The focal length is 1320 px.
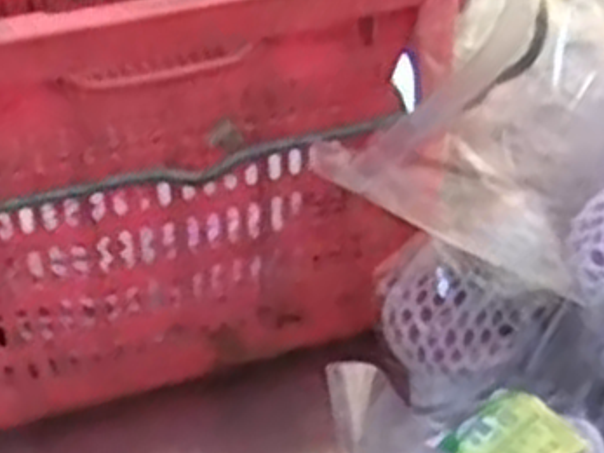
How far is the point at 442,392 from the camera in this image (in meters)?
0.84

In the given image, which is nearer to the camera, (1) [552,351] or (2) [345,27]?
(2) [345,27]

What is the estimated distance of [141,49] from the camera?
27.75 inches

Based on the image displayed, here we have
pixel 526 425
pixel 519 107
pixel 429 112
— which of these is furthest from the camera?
pixel 519 107

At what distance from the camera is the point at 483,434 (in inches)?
27.44

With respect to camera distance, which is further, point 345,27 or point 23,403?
point 23,403

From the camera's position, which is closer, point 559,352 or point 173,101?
point 173,101

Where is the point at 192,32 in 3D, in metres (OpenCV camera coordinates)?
(-0.059, -0.105, 0.710)

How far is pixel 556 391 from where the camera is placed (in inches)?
33.31

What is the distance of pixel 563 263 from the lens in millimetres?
748

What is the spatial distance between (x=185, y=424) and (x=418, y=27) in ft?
1.01

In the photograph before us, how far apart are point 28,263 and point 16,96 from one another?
134 millimetres

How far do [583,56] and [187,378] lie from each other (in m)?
0.33

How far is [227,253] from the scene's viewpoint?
0.83 metres

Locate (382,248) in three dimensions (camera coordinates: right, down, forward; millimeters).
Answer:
(53, 14, 865)

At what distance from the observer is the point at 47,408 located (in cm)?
84.9

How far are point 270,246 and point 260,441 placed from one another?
5.32 inches

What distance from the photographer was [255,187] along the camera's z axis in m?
0.81

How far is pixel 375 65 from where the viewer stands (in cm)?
76.9

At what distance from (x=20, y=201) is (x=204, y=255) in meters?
0.14

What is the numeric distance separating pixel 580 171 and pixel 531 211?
0.391 feet

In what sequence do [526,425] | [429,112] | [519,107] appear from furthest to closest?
[519,107] > [429,112] > [526,425]

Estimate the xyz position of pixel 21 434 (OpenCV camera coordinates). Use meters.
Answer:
(-0.177, 0.131, 0.855)
